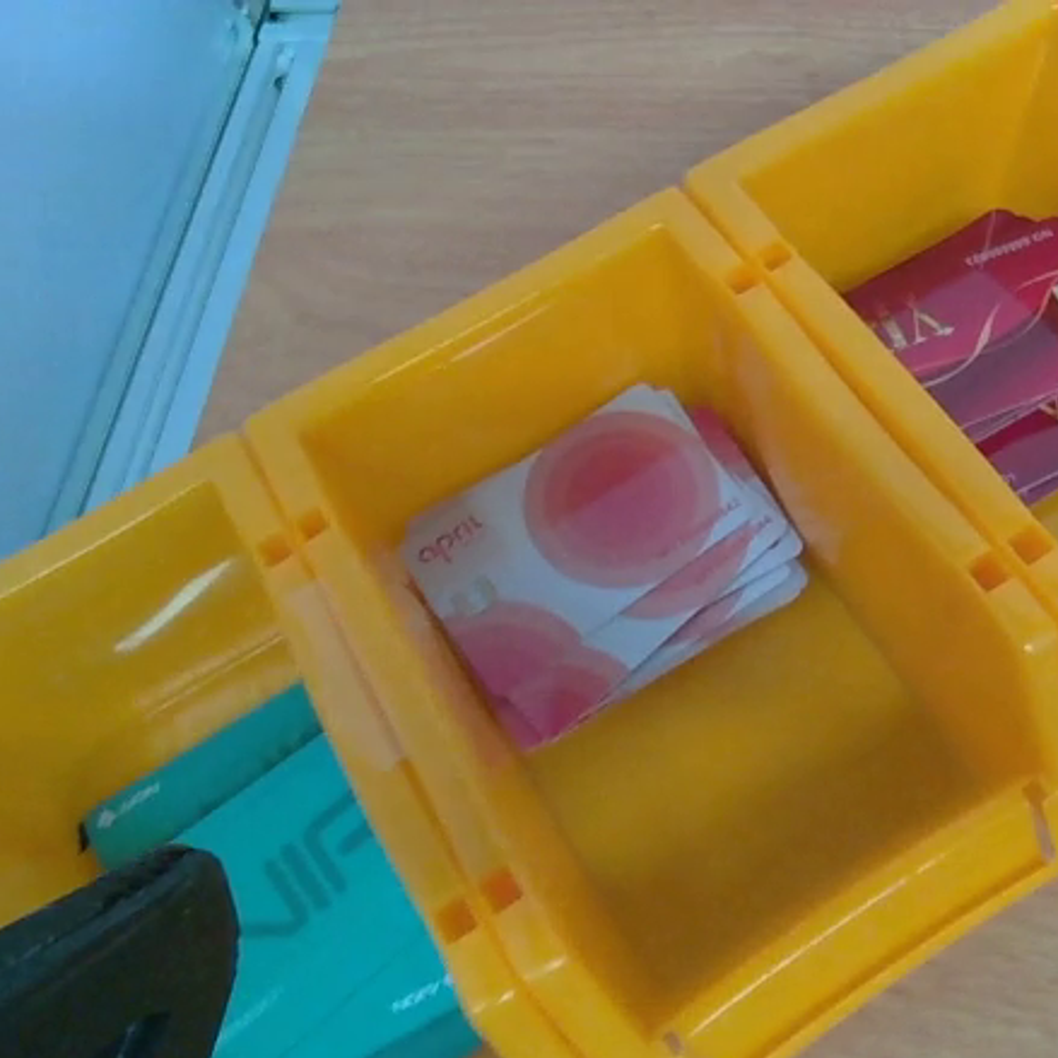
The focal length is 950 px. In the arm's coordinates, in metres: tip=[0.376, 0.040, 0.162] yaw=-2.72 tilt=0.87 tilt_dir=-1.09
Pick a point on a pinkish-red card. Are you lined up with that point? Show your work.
Pinkish-red card: at (1003, 314)
Going straight down, the gripper lands at: (714, 949)
Error right in the image: about 0.083 m
Error up in the image: about 0.165 m
Image right, in the arm's axes = (cos(yaw), sin(yaw)) = (cos(-2.72), sin(-2.72)) = (-0.912, -0.409)
Image up, in the arm's axes = (-sin(yaw), cos(yaw)) = (0.409, -0.912)
Move = error right * image right + error up * image up = 0.083 * (-0.912, -0.409) + 0.165 * (0.409, -0.912) = (-0.008, -0.184) m
New position = tip + move = (0.376, 0.040) + (-0.008, -0.184) = (0.368, -0.144) m
Distance to move = sqrt((-0.008)^2 + (-0.184)^2) = 0.184 m
Lined up (within 0.02 m)? 0.184 >= 0.02, so no
